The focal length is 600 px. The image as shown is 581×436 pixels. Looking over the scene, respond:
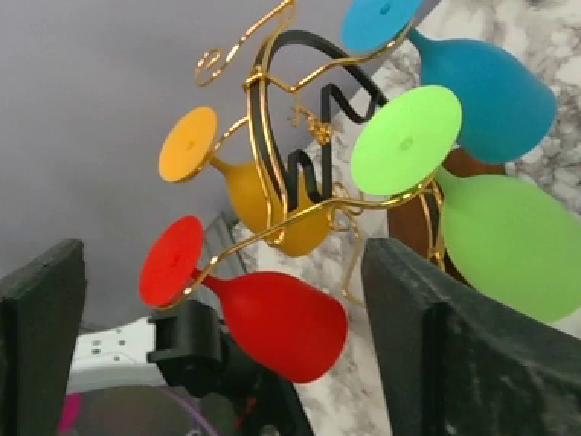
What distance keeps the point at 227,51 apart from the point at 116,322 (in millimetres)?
497

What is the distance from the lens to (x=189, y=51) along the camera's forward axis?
2.538 ft

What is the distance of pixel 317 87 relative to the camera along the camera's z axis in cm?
86.6

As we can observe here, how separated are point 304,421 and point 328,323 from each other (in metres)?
0.203

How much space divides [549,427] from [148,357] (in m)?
0.616

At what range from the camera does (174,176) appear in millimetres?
511

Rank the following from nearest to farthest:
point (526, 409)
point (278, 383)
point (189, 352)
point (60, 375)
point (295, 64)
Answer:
point (526, 409)
point (60, 375)
point (189, 352)
point (278, 383)
point (295, 64)

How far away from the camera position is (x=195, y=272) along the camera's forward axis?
0.438 metres

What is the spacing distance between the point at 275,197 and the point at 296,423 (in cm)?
33.4

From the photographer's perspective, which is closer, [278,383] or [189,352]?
[189,352]

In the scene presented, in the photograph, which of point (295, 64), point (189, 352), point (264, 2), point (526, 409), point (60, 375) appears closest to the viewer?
point (526, 409)

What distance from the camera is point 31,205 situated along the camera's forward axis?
2.720 feet

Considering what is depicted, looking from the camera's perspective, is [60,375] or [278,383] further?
[278,383]

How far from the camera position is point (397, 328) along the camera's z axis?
123mm

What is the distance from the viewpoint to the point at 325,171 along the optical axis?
479mm

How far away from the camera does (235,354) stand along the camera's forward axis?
697 mm

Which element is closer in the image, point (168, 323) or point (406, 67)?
point (168, 323)

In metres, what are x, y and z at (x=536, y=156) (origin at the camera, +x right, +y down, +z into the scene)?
(0.241, -0.062, 0.602)

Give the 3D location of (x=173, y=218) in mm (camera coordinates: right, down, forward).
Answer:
(-182, 1, 924)

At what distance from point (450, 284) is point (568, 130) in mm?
545

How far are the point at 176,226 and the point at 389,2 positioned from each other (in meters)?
0.233

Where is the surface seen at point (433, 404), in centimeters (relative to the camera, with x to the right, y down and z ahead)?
(2.3, 3.0, 10.2)

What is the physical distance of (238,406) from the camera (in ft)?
2.408
